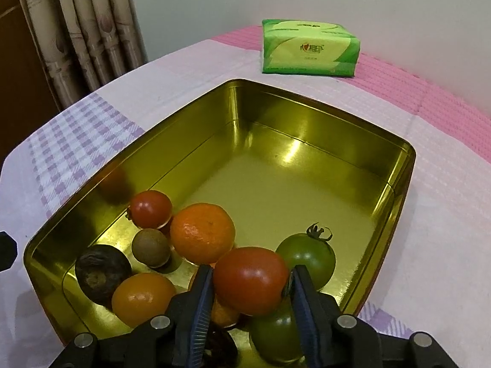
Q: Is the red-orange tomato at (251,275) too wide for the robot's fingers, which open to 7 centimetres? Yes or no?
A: no
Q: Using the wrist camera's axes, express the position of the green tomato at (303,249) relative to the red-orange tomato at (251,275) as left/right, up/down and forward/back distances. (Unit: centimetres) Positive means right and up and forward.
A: [2.8, 0.5, 3.5]
